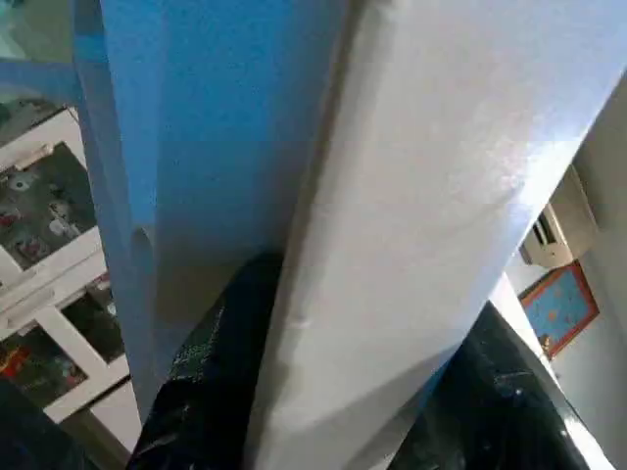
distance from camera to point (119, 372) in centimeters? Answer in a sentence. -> Point (119, 372) appears at a camera distance of 103.6 centimeters.
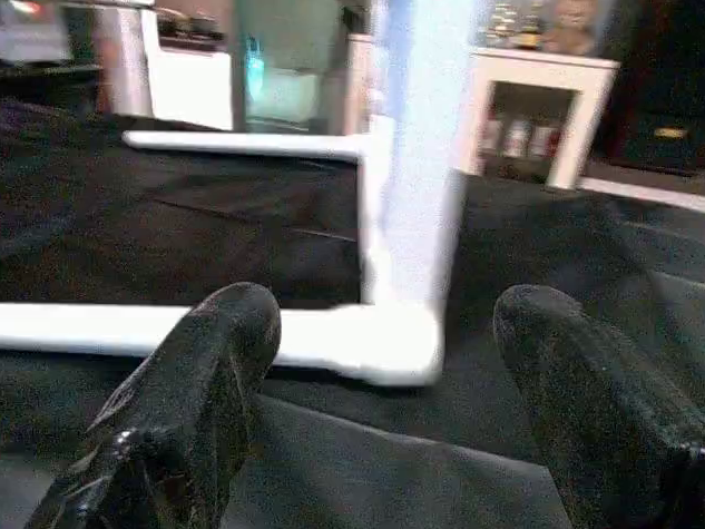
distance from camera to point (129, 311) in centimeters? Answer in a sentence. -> Point (129, 311) appears at a camera distance of 27.0 centimeters.
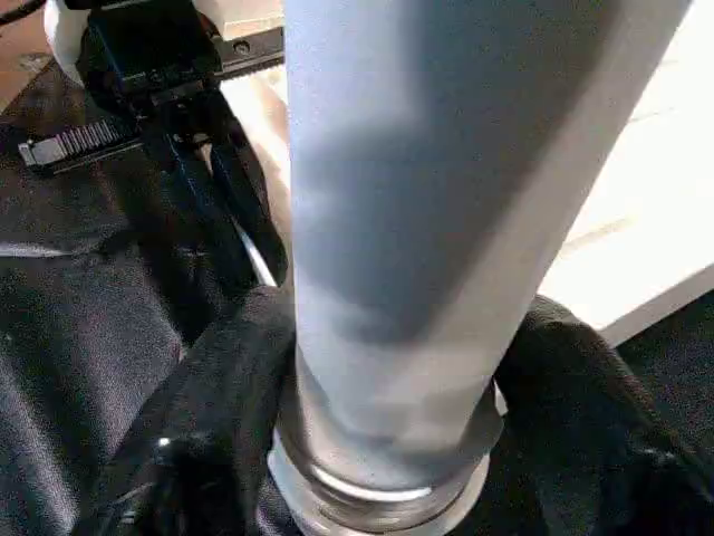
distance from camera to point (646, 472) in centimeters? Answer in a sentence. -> Point (646, 472) appears at a camera distance of 5.6 centimeters.
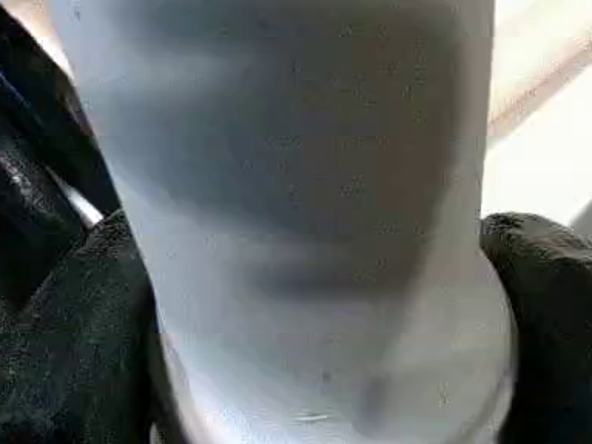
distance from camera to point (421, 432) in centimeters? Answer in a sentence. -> Point (421, 432) appears at a camera distance of 8.0 centimeters.
